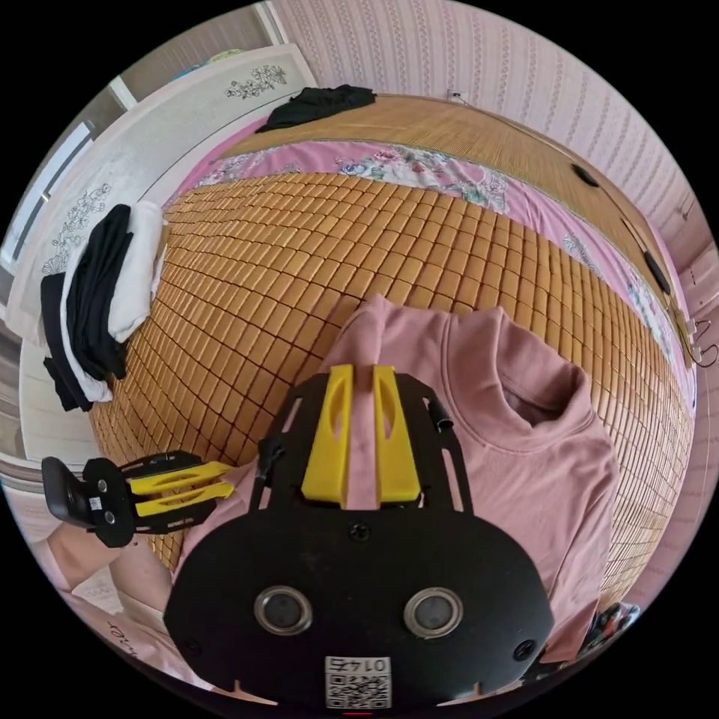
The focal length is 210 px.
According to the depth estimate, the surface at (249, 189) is 0.318 m from the camera.
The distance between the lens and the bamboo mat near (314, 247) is 0.248 m.
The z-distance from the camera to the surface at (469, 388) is 0.158 m.
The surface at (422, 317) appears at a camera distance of 0.189 m.
